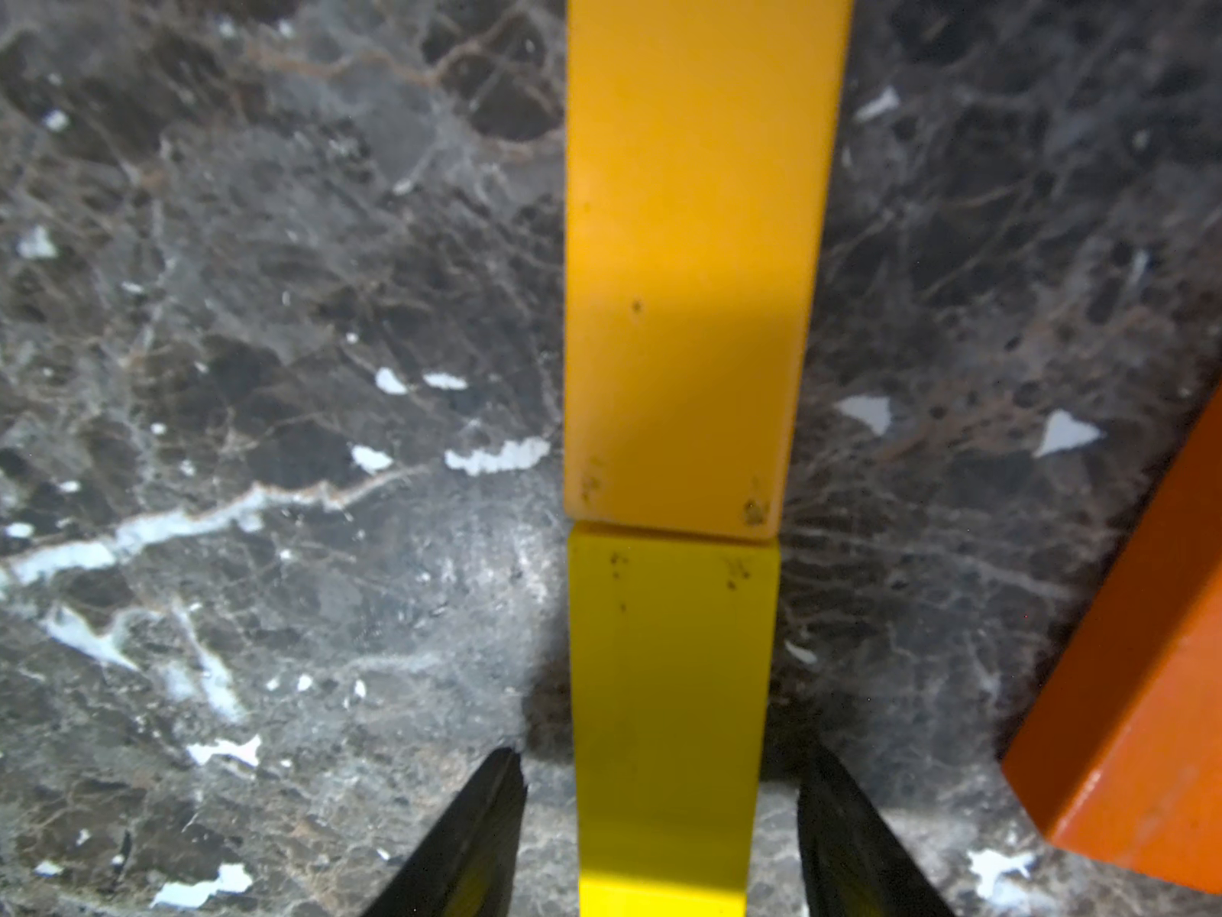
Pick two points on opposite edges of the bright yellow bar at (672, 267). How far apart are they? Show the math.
Physical span ≈ 2.9 cm
Opposite edges: (566, 266), (814, 269)
Span in the image = √((814 - 566)² + (269 - 266)²) = 248 px
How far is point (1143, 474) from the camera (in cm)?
7.5
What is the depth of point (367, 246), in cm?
7.7
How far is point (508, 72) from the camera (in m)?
0.068
